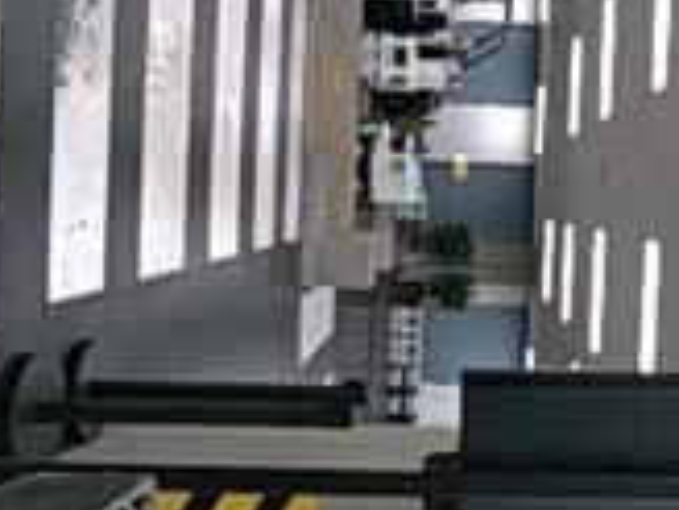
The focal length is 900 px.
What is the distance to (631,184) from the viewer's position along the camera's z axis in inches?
271.00

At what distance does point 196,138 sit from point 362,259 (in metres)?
2.886

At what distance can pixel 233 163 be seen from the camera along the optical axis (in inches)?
171.95

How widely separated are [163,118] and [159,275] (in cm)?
56.5

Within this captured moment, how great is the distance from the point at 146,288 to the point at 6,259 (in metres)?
0.984

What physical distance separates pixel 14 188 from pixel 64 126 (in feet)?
1.020

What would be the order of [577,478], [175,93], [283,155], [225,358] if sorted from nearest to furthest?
1. [577,478]
2. [175,93]
3. [225,358]
4. [283,155]

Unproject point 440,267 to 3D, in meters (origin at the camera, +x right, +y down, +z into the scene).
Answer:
(1.226, 0.143, 10.642)

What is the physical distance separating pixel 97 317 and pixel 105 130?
56.1cm

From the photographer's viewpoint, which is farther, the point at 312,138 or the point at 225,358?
the point at 312,138

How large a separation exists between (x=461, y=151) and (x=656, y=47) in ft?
14.763

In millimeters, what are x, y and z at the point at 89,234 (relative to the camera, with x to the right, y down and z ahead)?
(-707, -64, 2736)

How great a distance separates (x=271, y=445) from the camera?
2.579 m

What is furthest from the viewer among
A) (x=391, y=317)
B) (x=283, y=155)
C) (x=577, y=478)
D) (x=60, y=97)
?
(x=391, y=317)

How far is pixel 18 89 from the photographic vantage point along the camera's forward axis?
90.48 inches

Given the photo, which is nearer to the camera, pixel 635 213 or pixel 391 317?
pixel 635 213

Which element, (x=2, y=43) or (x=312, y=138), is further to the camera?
(x=312, y=138)

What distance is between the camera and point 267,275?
512.6 cm

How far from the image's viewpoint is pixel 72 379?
2.635 m

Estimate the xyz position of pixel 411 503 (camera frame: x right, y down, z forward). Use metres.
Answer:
(0.193, 0.640, 2.340)

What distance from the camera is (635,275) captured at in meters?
6.573

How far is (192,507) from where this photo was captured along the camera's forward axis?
2406 millimetres

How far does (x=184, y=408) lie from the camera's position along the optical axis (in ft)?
8.075
